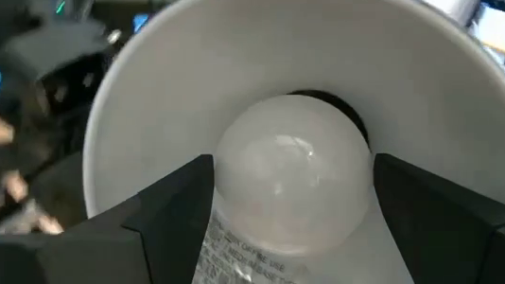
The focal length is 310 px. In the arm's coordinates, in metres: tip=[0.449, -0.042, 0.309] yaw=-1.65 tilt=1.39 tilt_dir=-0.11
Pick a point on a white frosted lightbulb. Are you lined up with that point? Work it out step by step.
White frosted lightbulb: pixel (289, 166)
Where the gripper would land if lowered vertically: (297, 167)
Error right in the image ≈ -0.003 m
Error up in the image ≈ -0.004 m
Image right, in the arm's axes = (cos(yaw), sin(yaw)) = (cos(-1.65), sin(-1.65)) = (-0.079, -0.997)
Image up, in the arm's axes = (-sin(yaw), cos(yaw)) = (0.997, -0.079)
Move = error right × image right + error up × image up = -0.003 × (-0.079, -0.997) + (-0.004) × (0.997, -0.079) = (-0.004, 0.003) m
Target = tip + move = (0.449, -0.042) + (-0.004, 0.003) = (0.445, -0.039) m
Distance to move = √((-0.004)² + 0.003²) = 0.005 m
Lined up (within 0.02 m)? 0.005 < 0.02, so yes
